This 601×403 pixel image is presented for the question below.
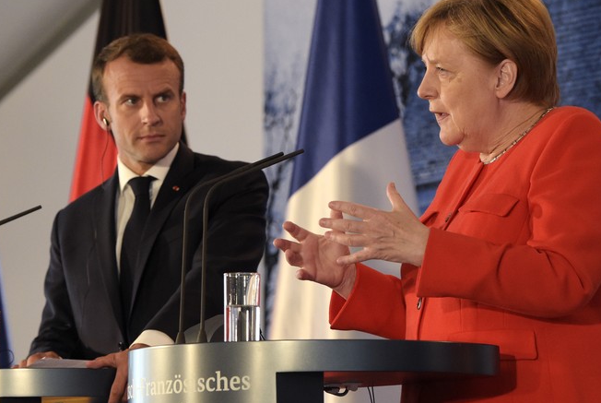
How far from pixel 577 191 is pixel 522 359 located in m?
0.31

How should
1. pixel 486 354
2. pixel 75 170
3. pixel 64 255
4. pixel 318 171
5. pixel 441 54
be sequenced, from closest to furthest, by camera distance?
pixel 486 354 < pixel 441 54 < pixel 64 255 < pixel 318 171 < pixel 75 170

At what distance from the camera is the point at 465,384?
12.6 feet

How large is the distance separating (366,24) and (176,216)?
2.49 metres

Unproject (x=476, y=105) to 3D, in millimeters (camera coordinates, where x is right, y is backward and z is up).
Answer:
(340, -4146, 186)

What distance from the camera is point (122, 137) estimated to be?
6.02 meters

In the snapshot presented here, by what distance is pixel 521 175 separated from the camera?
3.91m

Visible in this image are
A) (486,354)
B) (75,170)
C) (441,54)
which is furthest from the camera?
(75,170)

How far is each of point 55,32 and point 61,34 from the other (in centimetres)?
3

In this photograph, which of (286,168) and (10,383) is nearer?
(10,383)

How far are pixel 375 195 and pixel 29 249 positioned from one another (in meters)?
3.27

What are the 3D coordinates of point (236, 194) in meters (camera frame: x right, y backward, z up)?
(-0.17, -5.71, 0.02)

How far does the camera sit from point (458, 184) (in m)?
4.42

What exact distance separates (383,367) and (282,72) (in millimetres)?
5915

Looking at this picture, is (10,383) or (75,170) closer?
(10,383)

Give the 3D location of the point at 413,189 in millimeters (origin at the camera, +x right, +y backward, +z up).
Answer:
(405, -7677, 43)

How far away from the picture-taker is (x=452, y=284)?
359cm

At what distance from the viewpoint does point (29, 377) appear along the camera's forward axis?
423 centimetres

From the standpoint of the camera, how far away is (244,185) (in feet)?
18.8

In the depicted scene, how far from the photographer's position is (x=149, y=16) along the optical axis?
29.9 feet

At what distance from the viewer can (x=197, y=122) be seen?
974 cm

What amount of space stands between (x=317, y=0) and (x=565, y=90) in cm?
116

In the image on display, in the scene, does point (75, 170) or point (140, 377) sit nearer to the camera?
point (140, 377)
